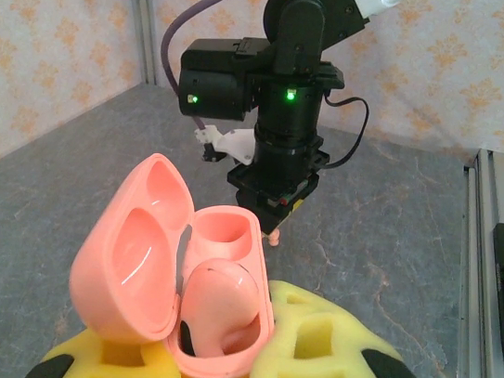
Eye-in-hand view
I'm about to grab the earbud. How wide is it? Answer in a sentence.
In reality, the earbud is 1.4 centimetres wide.

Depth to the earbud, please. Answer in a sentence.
Looking through the camera, the earbud is about 7.1 centimetres away.

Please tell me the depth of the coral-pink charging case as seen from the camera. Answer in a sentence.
The estimated depth of the coral-pink charging case from the camera is 6.8 centimetres.

